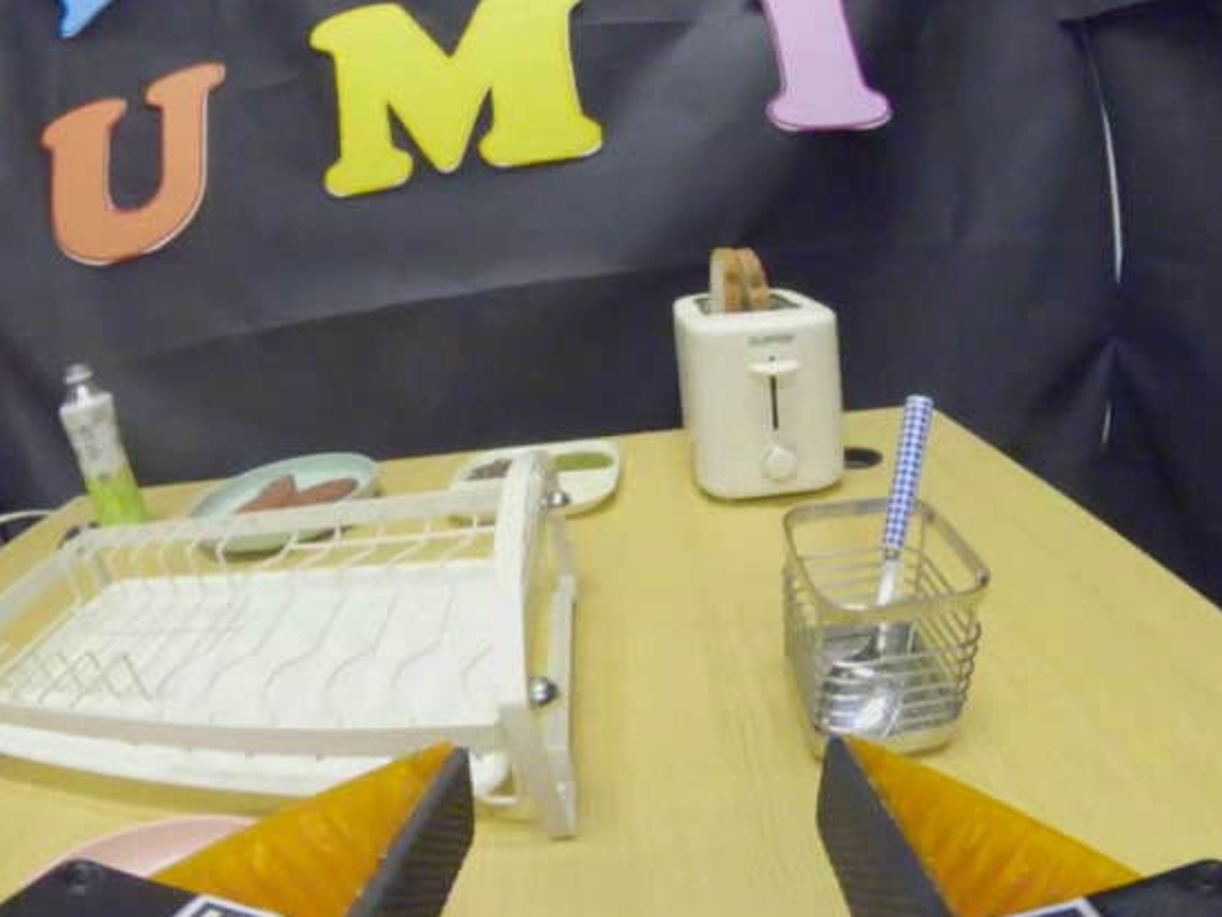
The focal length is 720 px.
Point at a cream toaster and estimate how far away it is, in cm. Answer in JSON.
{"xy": [760, 390], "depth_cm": 54.4}
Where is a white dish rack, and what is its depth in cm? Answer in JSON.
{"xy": [259, 651], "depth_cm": 38.7}
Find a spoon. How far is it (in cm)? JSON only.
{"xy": [898, 517], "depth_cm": 31.7}
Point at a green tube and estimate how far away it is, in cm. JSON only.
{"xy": [103, 452], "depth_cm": 55.7}
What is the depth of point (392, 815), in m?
0.109
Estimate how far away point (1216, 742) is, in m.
0.241
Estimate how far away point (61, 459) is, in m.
0.804
